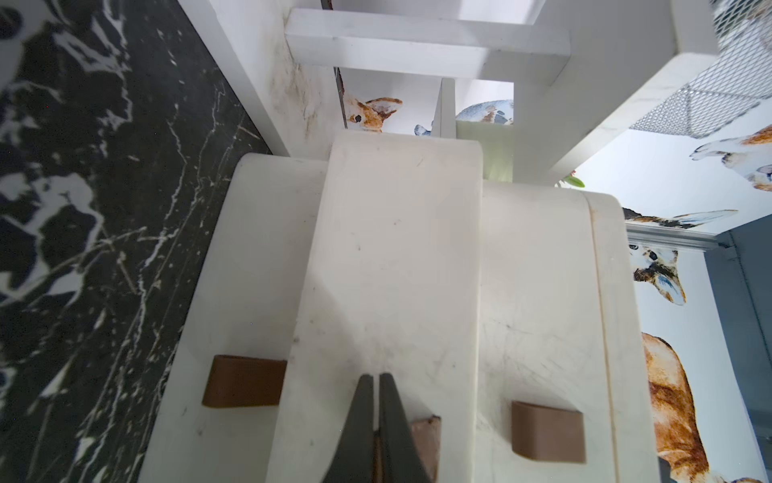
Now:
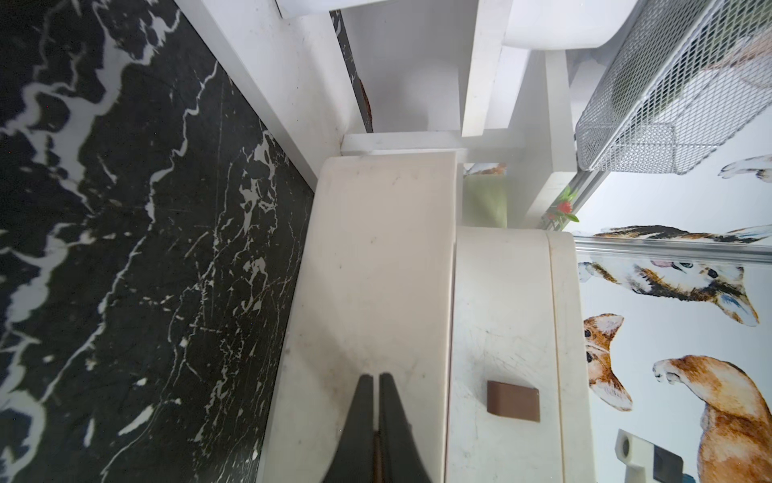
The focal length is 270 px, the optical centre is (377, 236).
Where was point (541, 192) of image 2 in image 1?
[616, 108]
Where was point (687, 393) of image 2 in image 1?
hidden
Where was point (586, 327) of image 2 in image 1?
hidden
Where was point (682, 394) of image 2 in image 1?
hidden
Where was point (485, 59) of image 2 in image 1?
out of view
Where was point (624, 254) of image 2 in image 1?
hidden
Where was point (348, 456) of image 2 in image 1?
on the gripper
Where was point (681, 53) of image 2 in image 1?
out of view
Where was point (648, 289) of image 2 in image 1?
hidden
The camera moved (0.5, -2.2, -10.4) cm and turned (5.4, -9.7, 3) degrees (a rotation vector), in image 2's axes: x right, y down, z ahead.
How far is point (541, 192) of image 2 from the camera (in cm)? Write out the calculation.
Match in image 1: (616, 108)
Lens distortion: small, but non-square pixels can throw off triangulation
Depth ≈ 22.4 cm
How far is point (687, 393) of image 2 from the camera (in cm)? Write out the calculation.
Match in image 1: hidden, so can't triangulate
Depth ≈ 61.2 cm
